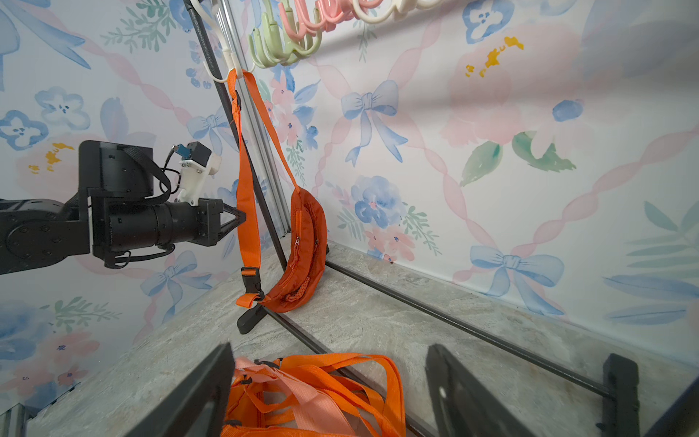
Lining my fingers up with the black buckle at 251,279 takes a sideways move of 6.4 in left.
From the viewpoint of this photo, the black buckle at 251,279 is 18.5 in away.
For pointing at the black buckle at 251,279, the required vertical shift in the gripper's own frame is down.
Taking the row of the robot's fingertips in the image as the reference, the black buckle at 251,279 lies above it.
